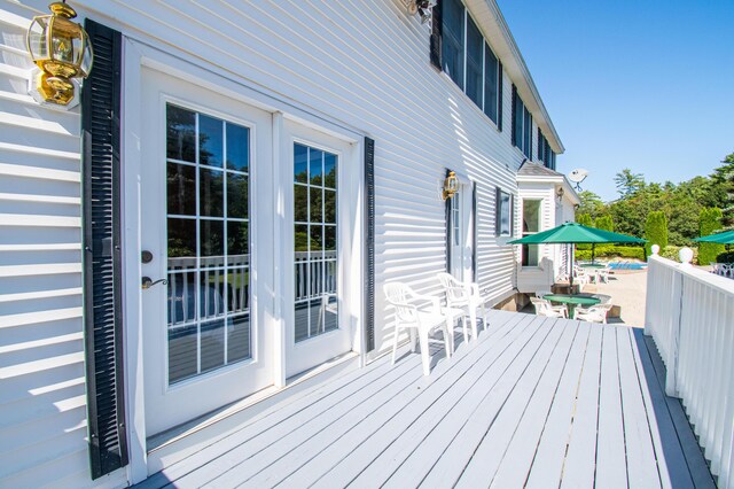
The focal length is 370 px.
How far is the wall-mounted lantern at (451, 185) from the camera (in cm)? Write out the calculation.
Endpoints: (450, 170), (445, 200)
Physical size ≈ 42.5 cm
Apparent size = sqrt((450 - 445)^2 + (200 - 170)^2) = 30 px
Distance = focal length * physical size / apparent size = 370 * 42.5 / 30 = 524.2 cm
